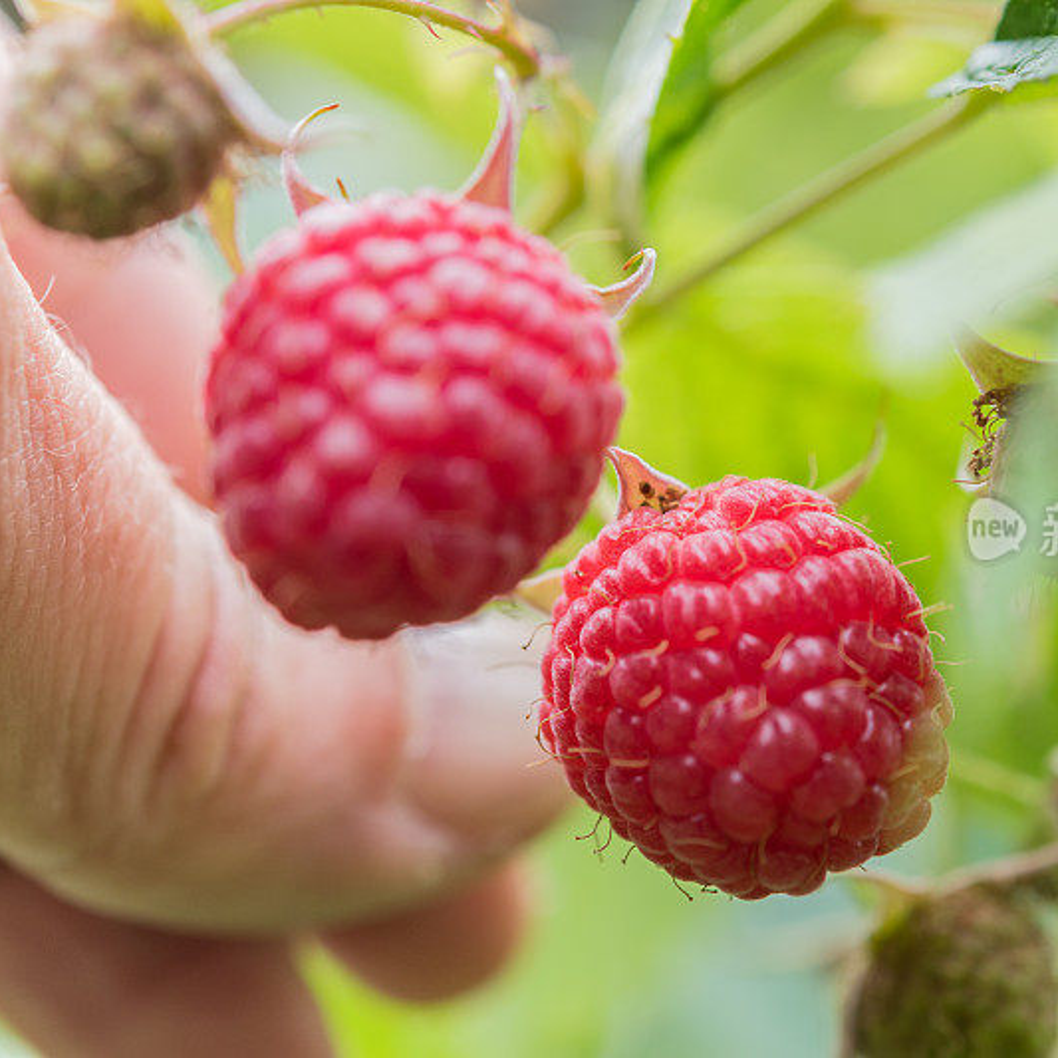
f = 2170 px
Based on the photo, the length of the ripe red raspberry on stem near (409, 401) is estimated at 2.5 cm.
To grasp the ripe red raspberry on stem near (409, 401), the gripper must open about 1.8 cm.
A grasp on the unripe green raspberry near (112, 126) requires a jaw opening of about 1.2 cm.
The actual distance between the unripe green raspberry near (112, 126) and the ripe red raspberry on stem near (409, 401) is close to 3.5 cm.
